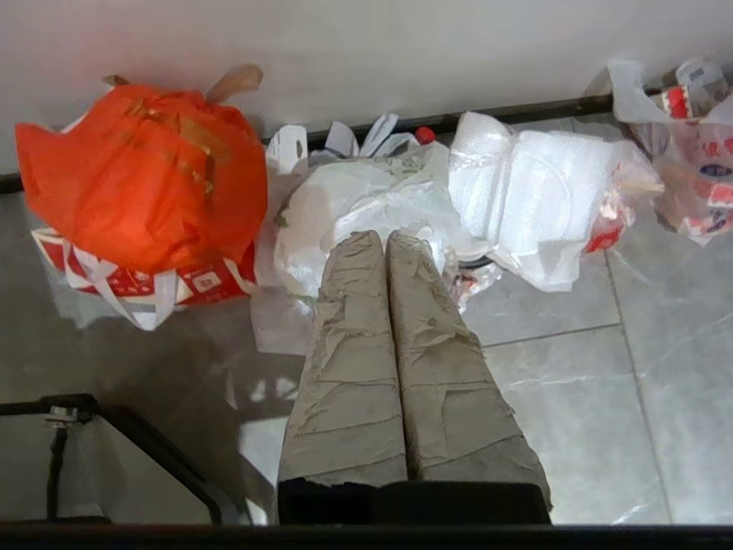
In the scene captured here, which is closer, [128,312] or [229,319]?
[128,312]

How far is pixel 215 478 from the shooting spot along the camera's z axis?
0.711 m

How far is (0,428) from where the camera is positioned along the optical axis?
46.4 cm

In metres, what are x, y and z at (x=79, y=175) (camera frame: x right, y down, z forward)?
(-0.277, -0.096, 0.458)

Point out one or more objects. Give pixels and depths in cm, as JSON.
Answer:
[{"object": "trash bag", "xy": [362, 206], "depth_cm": 46.8}, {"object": "floor", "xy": [652, 397], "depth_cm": 79.3}, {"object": "orange-red bag", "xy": [143, 171], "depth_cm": 47.8}]

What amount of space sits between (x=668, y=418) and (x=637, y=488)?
11.9cm

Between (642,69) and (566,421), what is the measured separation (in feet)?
1.766

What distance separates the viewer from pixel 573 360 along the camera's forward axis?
791 mm

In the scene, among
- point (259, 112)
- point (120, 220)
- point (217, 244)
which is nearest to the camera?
point (120, 220)

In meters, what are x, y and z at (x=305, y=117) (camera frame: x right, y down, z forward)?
(-0.091, -0.228, 0.711)

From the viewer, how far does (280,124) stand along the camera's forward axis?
0.716 m

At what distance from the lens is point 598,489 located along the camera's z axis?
2.481ft

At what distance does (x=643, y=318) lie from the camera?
0.817 metres

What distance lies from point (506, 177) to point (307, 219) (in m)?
0.315

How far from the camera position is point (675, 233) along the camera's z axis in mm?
854

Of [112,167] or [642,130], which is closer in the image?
[112,167]

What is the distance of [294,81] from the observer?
616 mm

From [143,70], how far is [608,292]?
745mm
